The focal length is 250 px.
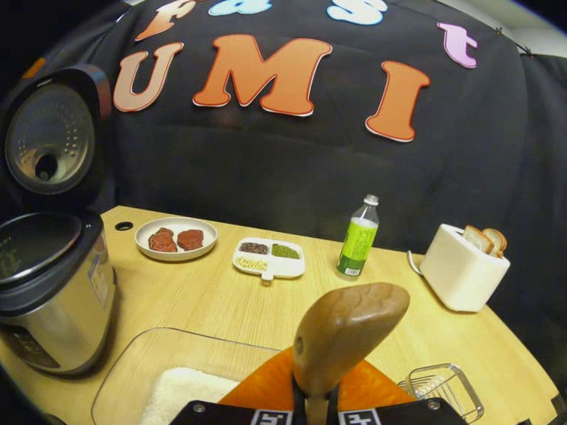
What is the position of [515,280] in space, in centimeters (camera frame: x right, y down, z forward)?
(82.5, 24.9, 53.2)

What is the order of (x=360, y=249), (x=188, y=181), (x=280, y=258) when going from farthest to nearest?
(x=188, y=181) → (x=280, y=258) → (x=360, y=249)

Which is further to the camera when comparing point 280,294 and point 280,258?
point 280,258

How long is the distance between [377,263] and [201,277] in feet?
1.498

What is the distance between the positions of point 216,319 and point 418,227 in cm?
73.8

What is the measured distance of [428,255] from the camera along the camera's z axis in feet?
1.840

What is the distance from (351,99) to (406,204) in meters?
0.429

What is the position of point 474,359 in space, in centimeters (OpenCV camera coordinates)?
(33.4, 28.9, 24.8)

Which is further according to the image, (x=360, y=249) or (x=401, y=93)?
(x=401, y=93)

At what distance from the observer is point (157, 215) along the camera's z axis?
0.746 meters

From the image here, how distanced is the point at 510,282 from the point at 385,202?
608mm

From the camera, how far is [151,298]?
0.361m

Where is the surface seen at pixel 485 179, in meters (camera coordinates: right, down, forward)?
(0.754, -0.173, 0.681)

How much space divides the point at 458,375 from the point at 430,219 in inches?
28.33

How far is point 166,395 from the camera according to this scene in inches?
6.57

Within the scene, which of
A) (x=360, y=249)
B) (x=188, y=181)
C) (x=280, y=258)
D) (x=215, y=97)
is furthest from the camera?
(x=188, y=181)

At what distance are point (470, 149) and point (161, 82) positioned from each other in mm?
1104

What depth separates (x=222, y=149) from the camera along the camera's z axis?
705mm

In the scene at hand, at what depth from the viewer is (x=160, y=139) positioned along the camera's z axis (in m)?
0.702

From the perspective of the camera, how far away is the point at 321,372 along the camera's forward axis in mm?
71

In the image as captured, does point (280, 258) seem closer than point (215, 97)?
Yes

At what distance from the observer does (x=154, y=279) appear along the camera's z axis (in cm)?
41.8

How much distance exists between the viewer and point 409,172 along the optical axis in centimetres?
70.6
